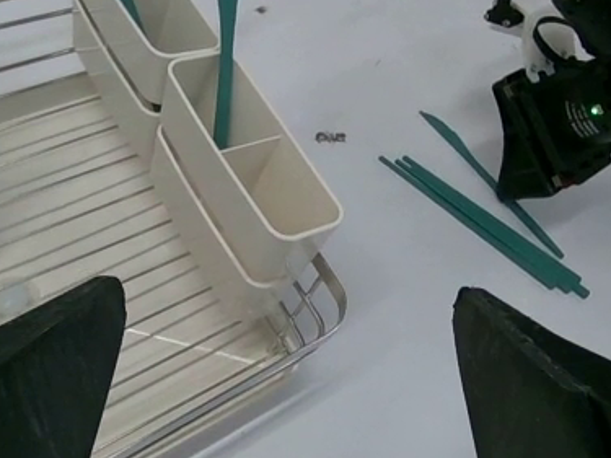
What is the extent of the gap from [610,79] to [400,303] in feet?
0.730

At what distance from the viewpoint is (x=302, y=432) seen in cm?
44.3

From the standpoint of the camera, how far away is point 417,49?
2.167 ft

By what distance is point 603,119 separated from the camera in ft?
1.452

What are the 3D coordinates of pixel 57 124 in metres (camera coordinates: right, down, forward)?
(-0.194, -0.082, 0.501)

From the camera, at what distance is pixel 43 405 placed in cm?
10.7

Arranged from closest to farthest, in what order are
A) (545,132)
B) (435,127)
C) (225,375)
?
1. (225,375)
2. (545,132)
3. (435,127)

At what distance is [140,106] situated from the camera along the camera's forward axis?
389 millimetres

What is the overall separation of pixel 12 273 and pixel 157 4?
8.14 inches

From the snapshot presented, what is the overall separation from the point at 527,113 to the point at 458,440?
0.818 ft

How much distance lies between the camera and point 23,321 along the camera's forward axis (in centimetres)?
11.1

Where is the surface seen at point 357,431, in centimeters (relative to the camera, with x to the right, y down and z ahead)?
(3.7, 14.2, 45.1)

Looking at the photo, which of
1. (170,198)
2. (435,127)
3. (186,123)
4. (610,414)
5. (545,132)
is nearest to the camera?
(610,414)

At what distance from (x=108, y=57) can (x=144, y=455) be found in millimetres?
251

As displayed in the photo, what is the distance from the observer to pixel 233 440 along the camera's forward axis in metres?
0.431

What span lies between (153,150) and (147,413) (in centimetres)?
16.6

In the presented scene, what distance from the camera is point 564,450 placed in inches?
3.24

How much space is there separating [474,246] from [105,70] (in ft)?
1.081

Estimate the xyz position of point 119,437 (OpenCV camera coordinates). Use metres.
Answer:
(-0.116, 0.130, 0.399)

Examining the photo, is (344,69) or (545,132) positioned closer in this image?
(545,132)

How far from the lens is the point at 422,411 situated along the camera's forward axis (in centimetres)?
46.8

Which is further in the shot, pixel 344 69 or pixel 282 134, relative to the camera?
pixel 344 69

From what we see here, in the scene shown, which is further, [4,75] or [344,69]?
[344,69]
